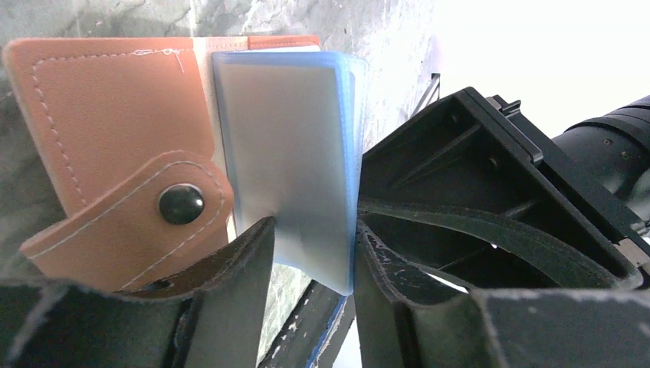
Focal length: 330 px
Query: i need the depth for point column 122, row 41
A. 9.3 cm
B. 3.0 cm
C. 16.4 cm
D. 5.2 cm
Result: A
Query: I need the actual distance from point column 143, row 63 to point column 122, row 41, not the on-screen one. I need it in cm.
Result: 0.8 cm
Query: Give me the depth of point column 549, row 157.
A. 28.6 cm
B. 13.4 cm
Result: B
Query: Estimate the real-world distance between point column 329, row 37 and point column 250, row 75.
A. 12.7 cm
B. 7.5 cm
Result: A
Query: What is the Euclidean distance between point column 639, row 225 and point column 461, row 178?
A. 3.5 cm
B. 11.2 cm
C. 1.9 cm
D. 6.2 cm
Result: D
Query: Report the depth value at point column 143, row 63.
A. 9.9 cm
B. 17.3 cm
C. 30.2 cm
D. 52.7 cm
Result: A
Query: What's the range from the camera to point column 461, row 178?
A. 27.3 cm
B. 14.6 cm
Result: B
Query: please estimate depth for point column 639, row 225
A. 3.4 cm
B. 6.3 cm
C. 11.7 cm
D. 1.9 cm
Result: C
